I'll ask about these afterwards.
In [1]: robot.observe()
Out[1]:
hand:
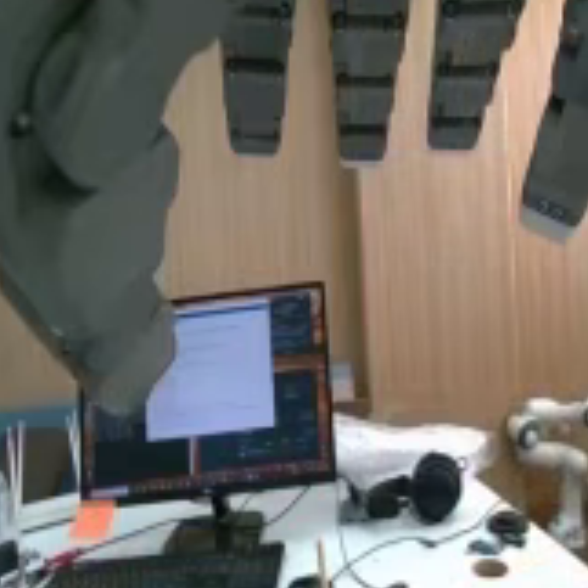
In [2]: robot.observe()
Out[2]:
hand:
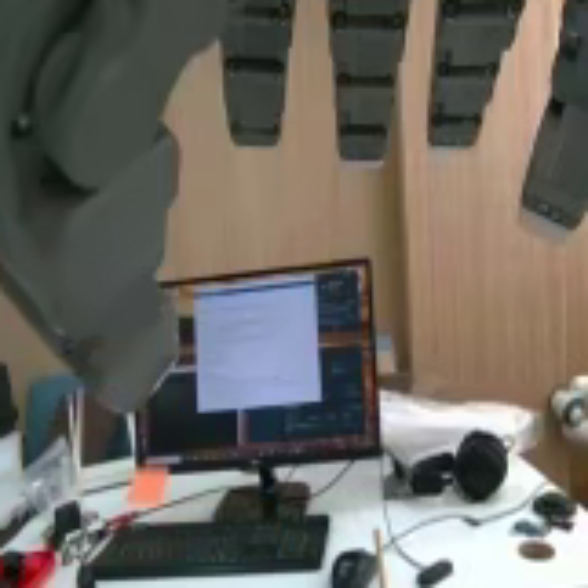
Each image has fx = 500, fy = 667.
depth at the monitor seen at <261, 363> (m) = 1.08
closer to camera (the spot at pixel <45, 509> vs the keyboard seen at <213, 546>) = keyboard seen at <213, 546>
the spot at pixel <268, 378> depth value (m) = 1.07
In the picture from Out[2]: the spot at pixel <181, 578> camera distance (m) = 0.86
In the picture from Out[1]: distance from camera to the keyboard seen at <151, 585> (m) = 0.87
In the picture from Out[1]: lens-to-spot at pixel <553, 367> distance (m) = 2.66
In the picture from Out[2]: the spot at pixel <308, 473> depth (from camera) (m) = 1.23
